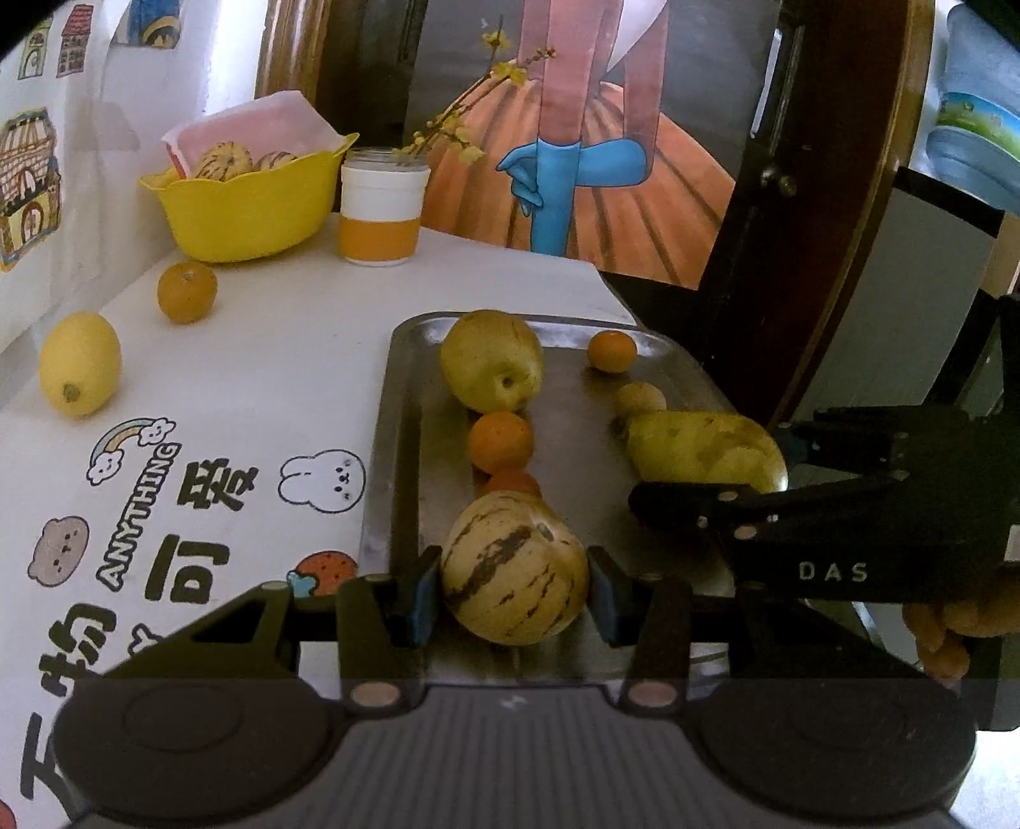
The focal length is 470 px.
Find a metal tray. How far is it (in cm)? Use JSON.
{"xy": [422, 479], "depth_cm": 20.6}
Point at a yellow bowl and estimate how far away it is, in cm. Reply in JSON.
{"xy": [260, 214], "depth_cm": 32.0}
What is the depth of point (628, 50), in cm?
54.7
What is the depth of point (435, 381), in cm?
26.4
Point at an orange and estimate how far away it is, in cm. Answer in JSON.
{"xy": [501, 441], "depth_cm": 20.4}
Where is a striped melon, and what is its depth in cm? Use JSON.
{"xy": [511, 565], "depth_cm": 12.1}
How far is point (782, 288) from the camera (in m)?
0.76
